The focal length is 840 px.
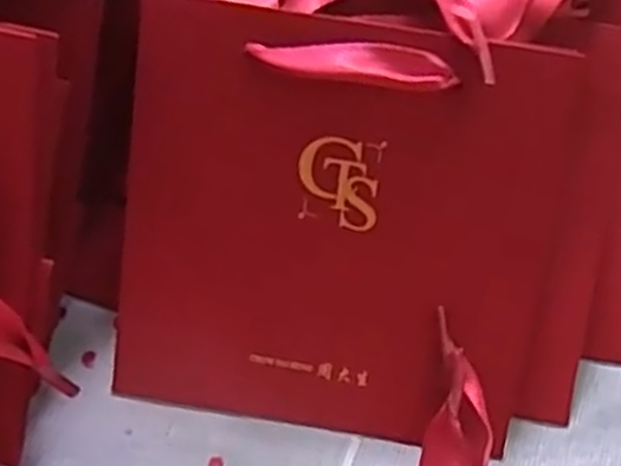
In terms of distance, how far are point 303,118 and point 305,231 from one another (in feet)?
0.121

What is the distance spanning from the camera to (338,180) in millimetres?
272

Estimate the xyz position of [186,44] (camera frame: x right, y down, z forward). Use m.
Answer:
(-0.039, -0.059, 0.270)

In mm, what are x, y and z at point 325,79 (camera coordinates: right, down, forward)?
(5, -47, 260)

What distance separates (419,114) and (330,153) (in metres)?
0.031

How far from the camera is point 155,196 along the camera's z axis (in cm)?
28.4

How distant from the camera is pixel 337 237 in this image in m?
0.276

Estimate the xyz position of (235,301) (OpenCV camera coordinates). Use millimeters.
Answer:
(-25, 23, 288)

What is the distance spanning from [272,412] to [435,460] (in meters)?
0.060

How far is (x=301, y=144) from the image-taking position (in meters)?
0.270

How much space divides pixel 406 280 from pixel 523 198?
47 millimetres

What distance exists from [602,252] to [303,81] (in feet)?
0.387

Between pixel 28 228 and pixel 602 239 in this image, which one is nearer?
pixel 28 228

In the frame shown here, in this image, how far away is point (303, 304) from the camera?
0.932 ft

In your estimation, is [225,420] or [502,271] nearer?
[502,271]

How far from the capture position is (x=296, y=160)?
0.272 meters

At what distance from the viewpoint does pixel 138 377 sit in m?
0.300

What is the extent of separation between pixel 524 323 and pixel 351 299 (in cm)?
5.8

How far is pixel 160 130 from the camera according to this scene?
0.913 feet

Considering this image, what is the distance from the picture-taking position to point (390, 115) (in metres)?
0.262

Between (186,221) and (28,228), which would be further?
(186,221)
